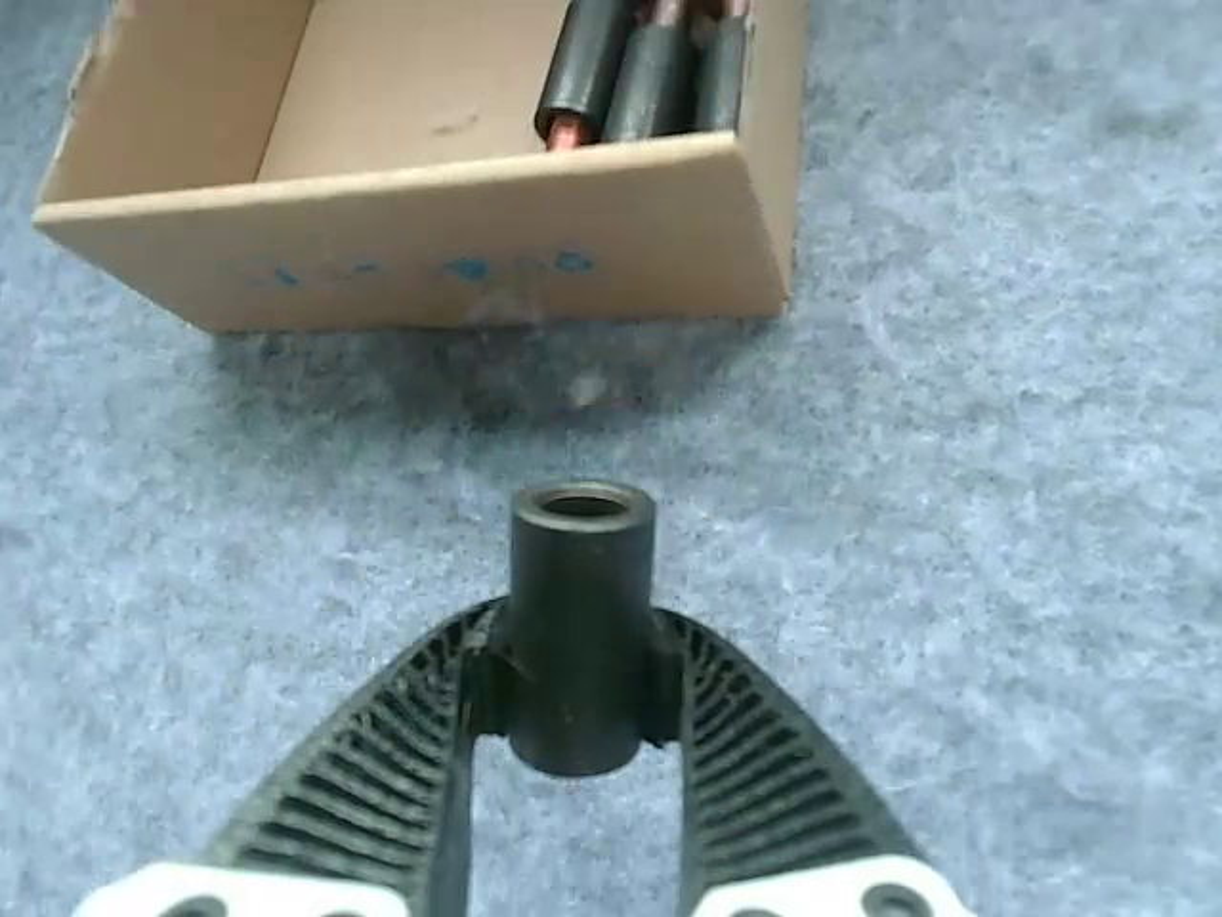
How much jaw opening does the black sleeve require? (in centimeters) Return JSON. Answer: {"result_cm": 2.1}
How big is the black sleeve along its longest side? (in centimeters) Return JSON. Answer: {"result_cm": 3.7}
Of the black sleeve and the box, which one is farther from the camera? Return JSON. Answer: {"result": "box"}
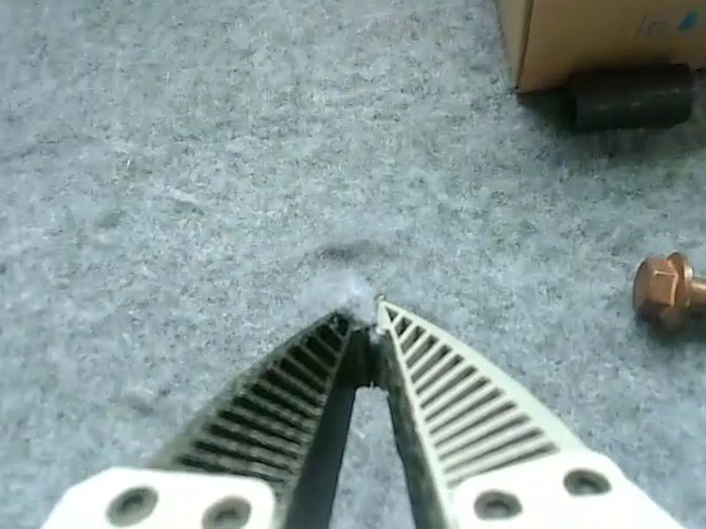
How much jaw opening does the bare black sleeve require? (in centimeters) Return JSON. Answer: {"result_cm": 1.8}
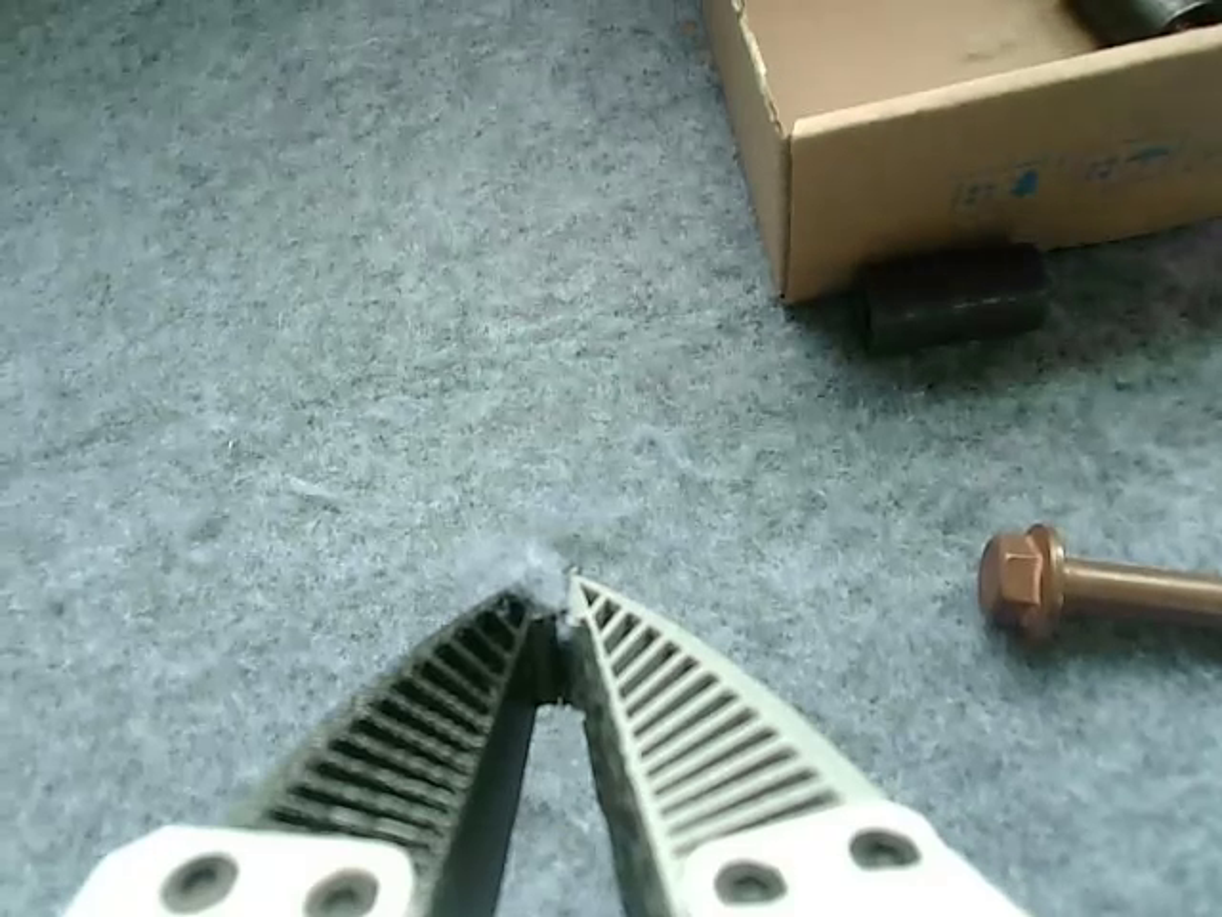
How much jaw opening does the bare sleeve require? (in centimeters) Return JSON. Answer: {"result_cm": 1.8}
